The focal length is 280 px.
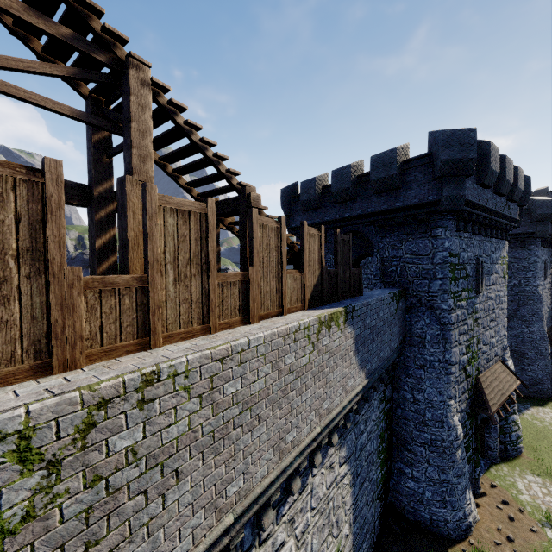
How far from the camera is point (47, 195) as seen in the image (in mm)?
2779

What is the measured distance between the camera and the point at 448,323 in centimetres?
1220

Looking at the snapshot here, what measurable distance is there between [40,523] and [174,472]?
1.27 meters

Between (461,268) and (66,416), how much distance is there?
1479cm

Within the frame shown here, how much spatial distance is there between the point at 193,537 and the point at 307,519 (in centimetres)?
462

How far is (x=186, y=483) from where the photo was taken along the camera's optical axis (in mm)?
3412

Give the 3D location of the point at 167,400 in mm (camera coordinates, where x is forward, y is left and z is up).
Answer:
(3203, 1256, -1446)

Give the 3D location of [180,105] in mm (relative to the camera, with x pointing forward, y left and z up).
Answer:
(4816, 1663, 2973)

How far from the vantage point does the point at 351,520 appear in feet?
29.9

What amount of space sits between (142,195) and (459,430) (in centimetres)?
1534

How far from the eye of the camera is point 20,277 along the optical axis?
2648 mm

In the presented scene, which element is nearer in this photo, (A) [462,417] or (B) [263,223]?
(B) [263,223]

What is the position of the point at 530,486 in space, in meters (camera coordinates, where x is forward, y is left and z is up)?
(14.41, -13.26, -10.96)

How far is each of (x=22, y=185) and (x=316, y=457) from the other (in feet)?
25.1

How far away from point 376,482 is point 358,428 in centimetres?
379

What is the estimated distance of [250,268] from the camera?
5.22 m

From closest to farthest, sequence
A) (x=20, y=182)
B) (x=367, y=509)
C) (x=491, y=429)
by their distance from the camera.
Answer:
(x=20, y=182) < (x=367, y=509) < (x=491, y=429)

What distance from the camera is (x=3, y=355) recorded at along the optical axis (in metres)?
2.55

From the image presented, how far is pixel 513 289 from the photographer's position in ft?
84.2

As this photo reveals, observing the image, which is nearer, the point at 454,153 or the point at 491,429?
the point at 454,153

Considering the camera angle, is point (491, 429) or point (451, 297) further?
point (491, 429)

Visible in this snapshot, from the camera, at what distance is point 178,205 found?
404 centimetres

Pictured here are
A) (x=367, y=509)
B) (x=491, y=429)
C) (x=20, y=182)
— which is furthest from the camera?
(x=491, y=429)
